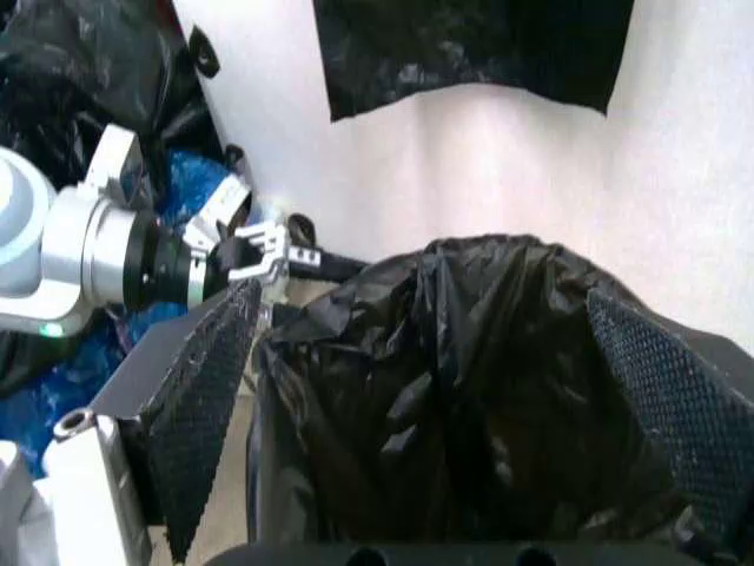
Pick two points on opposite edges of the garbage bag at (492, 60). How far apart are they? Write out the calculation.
Actual size ≈ 27.2 cm
Edge pixels: (323, 60), (620, 60)
Size in the image = 620 − 323 = 297 px
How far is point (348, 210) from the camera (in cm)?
68.1
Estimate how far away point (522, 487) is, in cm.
34.4
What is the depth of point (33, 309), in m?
0.30
